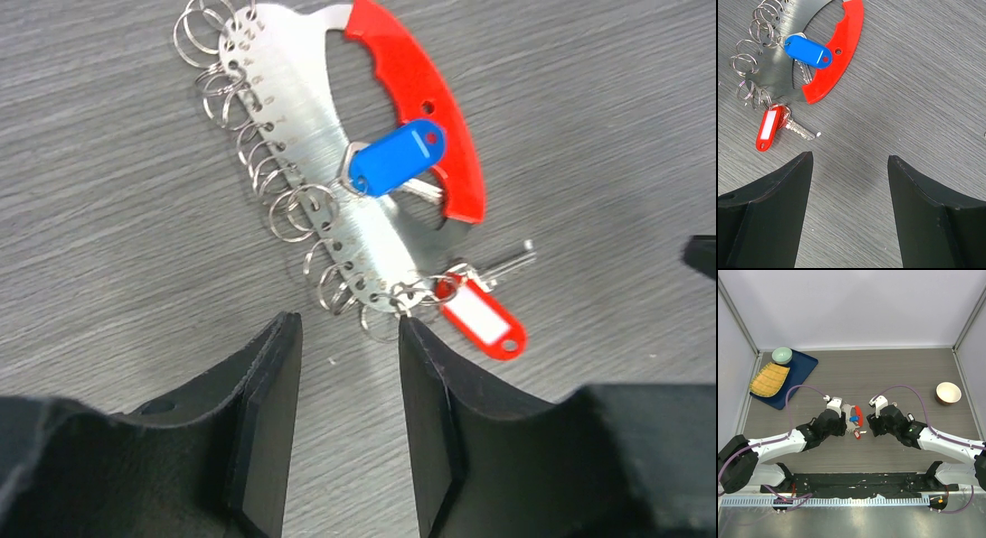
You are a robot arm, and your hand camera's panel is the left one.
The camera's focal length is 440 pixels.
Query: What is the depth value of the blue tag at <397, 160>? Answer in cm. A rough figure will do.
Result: 20 centimetres.
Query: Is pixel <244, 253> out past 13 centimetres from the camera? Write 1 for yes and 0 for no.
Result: 1
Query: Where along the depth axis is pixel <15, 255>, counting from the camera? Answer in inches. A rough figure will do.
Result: 7 inches.
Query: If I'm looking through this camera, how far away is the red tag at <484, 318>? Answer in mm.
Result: 206 millimetres.
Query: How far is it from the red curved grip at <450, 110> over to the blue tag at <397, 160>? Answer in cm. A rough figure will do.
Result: 4 centimetres.
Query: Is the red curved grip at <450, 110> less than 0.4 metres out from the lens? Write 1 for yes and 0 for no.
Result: 1
